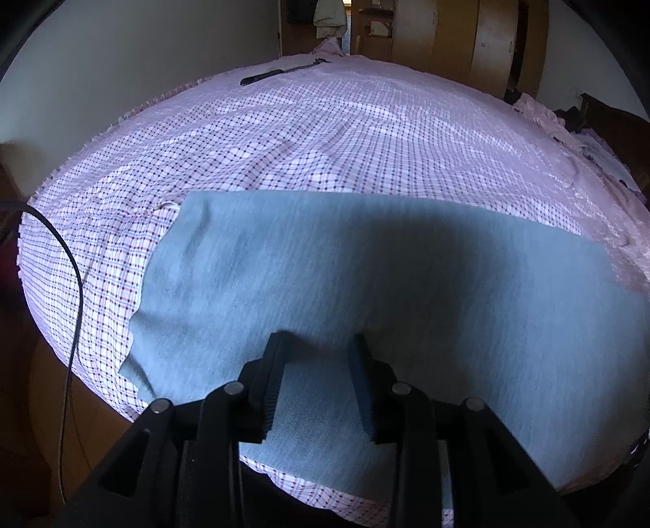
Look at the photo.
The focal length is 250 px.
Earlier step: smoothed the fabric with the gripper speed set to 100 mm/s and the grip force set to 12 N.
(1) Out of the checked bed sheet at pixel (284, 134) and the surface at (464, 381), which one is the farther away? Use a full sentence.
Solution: Measured from the camera, the farther of the checked bed sheet at pixel (284, 134) and the surface at (464, 381) is the checked bed sheet at pixel (284, 134).
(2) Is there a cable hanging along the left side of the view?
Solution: Yes, a dark cable curves down the left side.
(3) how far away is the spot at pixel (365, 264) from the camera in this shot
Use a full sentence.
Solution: Measured from the camera, the spot at pixel (365, 264) is 0.119 m away.
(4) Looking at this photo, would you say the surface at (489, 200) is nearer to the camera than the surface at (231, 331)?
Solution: no
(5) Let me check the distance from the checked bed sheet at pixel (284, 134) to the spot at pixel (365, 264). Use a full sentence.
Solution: A straight line from the checked bed sheet at pixel (284, 134) to the spot at pixel (365, 264) would be 0.170 m long.
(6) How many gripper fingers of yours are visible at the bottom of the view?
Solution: Two
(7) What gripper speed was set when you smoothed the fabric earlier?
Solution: The gripper speed was set to 100 mm/s.
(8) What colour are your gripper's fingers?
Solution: Black
